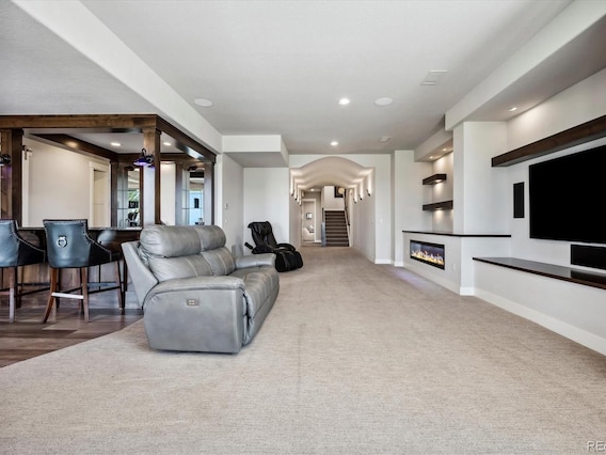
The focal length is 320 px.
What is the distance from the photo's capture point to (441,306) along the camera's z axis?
3.89m

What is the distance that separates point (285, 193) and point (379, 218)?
2492 millimetres

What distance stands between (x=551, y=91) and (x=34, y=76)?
211 inches

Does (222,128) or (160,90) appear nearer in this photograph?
(160,90)

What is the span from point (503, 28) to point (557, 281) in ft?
7.73

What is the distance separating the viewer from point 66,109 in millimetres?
4096

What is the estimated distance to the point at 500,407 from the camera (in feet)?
5.61

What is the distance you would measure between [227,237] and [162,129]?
9.46ft

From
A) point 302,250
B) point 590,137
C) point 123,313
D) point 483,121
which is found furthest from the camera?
point 302,250

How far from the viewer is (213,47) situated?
10.5ft

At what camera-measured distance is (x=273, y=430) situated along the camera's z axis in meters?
1.57

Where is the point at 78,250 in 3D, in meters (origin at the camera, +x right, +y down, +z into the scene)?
(-2.39, 0.24, 3.52)

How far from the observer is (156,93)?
3.87 meters

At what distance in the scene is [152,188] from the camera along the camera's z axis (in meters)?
4.49

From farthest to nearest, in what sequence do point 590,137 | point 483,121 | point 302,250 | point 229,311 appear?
point 302,250
point 483,121
point 590,137
point 229,311

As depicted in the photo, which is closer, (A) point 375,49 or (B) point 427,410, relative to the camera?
(B) point 427,410

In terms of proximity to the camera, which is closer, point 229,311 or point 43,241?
point 229,311

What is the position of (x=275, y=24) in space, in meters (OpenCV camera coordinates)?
(-0.23, -1.76, 2.79)

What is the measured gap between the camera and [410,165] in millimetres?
7622

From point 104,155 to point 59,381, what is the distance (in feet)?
21.9

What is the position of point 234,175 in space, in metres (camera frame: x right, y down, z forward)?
(-1.56, -1.19, 7.41)

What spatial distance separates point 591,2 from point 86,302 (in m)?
5.24

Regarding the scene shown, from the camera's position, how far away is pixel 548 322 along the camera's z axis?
2.99m
